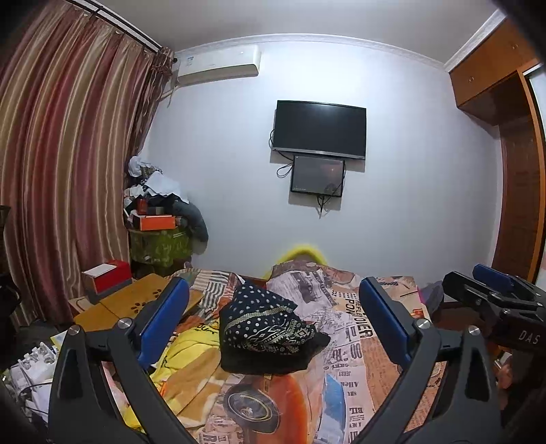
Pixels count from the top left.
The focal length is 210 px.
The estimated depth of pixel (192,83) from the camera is 1.69 m.
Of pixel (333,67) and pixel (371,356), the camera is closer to pixel (371,356).
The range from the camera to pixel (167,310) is 0.09 m.
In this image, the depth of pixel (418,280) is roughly 1.52 m.
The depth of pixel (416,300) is 0.78 m.
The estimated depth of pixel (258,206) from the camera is 1.70 m.
